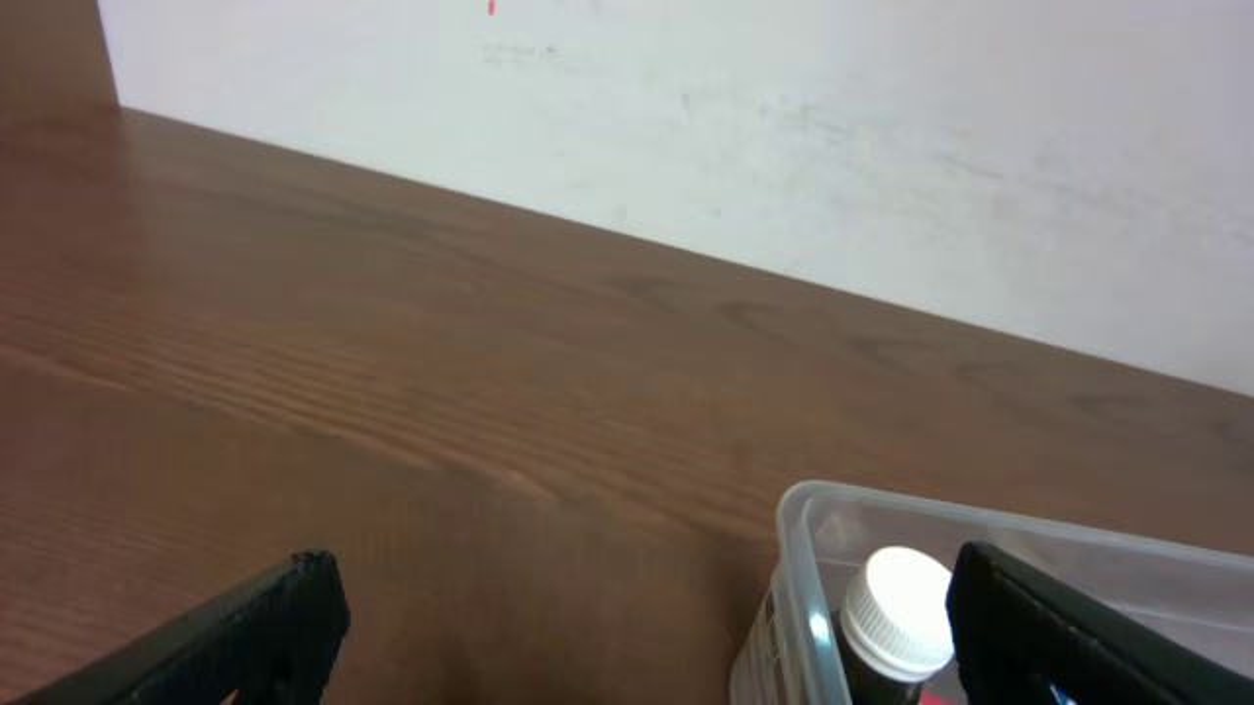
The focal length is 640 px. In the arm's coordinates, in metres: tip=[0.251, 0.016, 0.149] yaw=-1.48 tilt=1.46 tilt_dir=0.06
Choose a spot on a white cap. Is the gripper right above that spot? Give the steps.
White cap: at (894, 619)
Going straight down, the gripper lands: below the image
Gap right in the image ≈ 0.081 m
Gap up in the image ≈ 0.037 m
Image right, in the arm's axes = (cos(yaw), sin(yaw)) = (cos(-1.48), sin(-1.48)) = (0.091, -0.996)
Image up, in the arm's axes = (-sin(yaw), cos(yaw)) = (0.996, 0.091)
Move = gap right * image right + gap up * image up = 0.081 * (0.091, -0.996) + 0.037 * (0.996, 0.091) = (0.044, -0.077) m
Goal = tip + move = (0.251, 0.016) + (0.044, -0.077) = (0.295, -0.061) m
Distance to move = sqrt(0.044^2 + (-0.077)^2) = 0.089 m
Lined up (within 0.02 m)? 0.089 >= 0.02, so no
